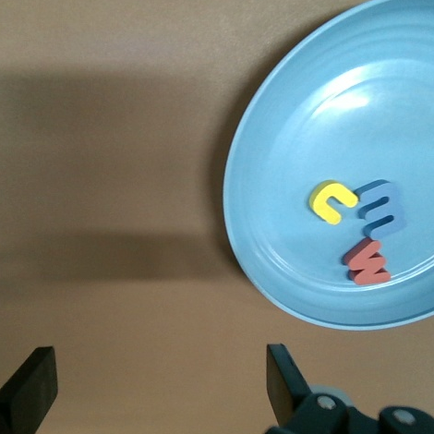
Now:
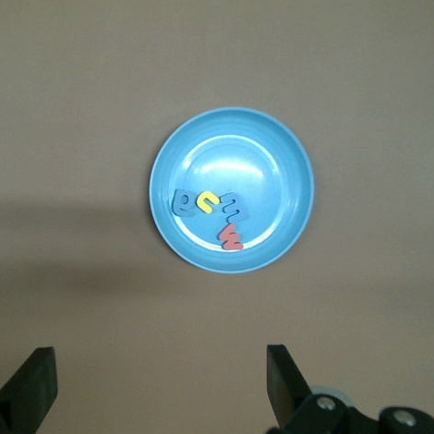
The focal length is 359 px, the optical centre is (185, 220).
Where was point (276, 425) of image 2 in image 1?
on the gripper
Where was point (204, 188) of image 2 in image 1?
[329, 175]
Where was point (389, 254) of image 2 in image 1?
out of view
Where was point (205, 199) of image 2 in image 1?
[330, 199]
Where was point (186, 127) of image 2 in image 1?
[313, 43]
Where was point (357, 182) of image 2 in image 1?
out of view
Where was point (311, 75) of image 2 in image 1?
out of view
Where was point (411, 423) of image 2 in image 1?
on the gripper
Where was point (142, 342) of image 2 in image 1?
[202, 411]
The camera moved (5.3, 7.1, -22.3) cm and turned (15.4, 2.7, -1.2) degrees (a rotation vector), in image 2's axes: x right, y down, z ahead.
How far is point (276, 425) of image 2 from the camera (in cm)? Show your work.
In image 1: it moves with the camera, so can't triangulate
Estimated depth ≈ 49.2 cm
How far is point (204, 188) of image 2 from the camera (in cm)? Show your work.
In image 1: (329, 175)
Lens distortion: small
Corrected for the turn = (329, 175) rotated by (-15.4, -2.7, 1.2) degrees = (310, 275)
Shift in x = 310 - 204 = 106 px
Pixels from centre = 310 - 185 = 125 px
Depth = (focal length × move right - pixels from centre × move ahead) / shift = (359 × 5.3 - 125 × (-22.3)) / 106 = (1902.7 - (-2787.5)) / 106 = 4690.2 / 106 = 44.2 cm
